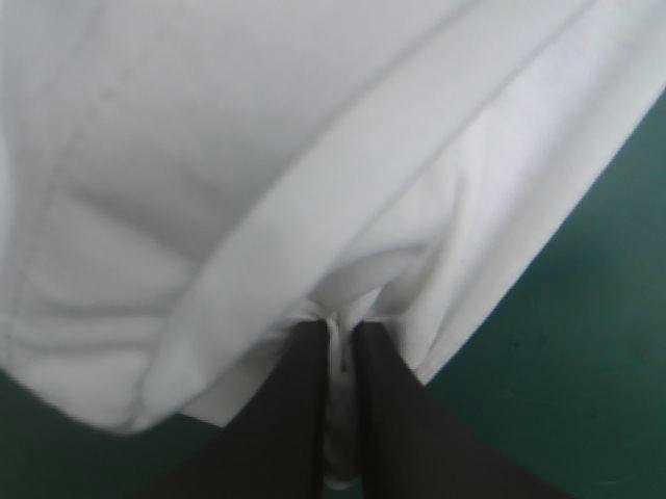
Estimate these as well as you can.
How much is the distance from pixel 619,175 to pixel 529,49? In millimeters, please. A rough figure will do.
~30 mm

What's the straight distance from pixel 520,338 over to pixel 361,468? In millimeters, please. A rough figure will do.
~45 mm

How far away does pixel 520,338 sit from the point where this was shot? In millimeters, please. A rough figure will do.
~115 mm

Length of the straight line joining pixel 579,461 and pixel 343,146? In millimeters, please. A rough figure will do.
~94 mm

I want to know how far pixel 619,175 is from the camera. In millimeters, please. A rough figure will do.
~102 mm

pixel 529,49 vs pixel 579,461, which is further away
pixel 579,461

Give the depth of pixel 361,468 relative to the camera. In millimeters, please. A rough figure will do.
~103 mm

